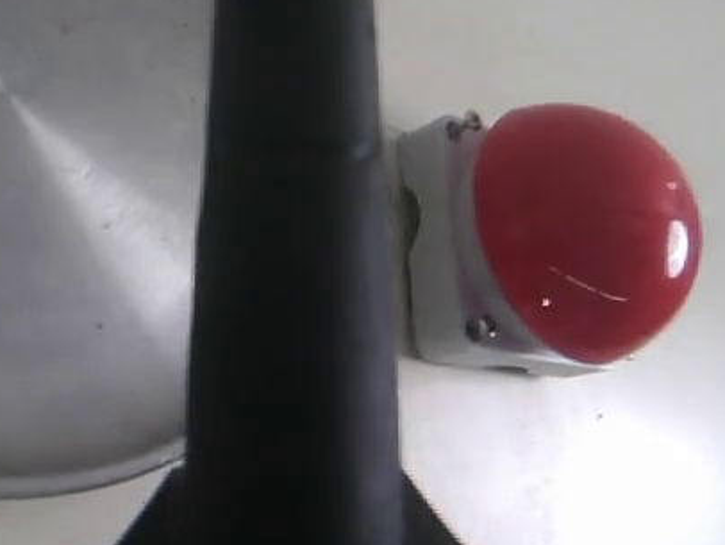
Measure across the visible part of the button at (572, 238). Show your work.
Real span ≈ 9.5 cm
Edge pixels: (406, 252), (702, 228)
Apparent span = √((702 − 406)² + (252 − 228)²) = 297 px
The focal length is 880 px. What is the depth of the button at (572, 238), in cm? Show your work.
Depth = focal length × real span ÷ apparent span = 880 × 9.5 ÷ 297 = 28.1 cm
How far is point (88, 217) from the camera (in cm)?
23.2
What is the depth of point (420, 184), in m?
0.302
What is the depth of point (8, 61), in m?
0.226
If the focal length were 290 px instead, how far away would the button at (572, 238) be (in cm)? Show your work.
Depth = focal length × real span ÷ apparent span = 290 × 9.5 ÷ 297 = 9.3 cm
